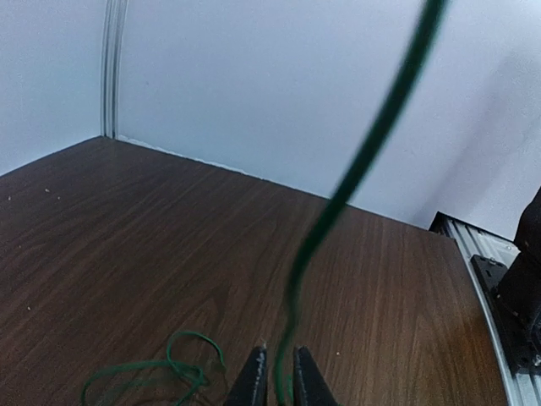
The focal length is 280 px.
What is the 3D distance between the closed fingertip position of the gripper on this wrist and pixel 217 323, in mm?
124

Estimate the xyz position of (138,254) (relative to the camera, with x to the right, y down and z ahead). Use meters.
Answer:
(-0.134, 0.040, 0.248)

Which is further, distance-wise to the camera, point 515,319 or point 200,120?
point 200,120

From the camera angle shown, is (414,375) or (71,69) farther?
(71,69)

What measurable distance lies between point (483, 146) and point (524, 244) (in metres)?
0.226

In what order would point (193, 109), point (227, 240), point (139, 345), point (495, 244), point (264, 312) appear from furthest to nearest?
point (193, 109) > point (495, 244) > point (227, 240) > point (264, 312) > point (139, 345)

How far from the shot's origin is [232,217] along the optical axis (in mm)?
337

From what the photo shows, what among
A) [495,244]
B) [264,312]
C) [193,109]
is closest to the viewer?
[264,312]

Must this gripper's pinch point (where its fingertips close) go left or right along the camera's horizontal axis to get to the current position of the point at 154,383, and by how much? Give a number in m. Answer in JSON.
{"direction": "left", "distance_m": 0.080}

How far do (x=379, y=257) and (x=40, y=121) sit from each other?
60.4 centimetres

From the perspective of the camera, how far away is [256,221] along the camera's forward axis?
0.340 m

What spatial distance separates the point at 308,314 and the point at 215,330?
7.9 cm

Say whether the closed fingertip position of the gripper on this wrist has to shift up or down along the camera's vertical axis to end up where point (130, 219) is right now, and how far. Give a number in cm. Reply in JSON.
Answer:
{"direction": "up", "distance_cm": 4.4}

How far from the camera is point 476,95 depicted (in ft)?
1.148

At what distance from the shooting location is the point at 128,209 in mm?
308

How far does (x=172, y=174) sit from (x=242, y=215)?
14.4 cm

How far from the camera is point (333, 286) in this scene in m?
0.264

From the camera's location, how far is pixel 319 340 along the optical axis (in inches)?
8.09

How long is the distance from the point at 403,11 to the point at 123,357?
0.529 meters

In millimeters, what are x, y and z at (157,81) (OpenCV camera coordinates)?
(-238, -258, 490)

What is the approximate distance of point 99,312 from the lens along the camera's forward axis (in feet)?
0.597

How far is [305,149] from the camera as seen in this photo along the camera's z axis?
47.5 centimetres

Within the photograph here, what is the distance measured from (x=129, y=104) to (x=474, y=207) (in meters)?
0.717

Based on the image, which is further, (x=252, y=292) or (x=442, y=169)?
(x=442, y=169)

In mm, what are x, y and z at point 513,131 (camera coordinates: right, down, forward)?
(394, -134, 350)

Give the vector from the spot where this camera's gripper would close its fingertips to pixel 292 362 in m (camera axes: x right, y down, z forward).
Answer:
(0.009, 0.055, 0.091)

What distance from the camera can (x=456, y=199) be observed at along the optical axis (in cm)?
43.2
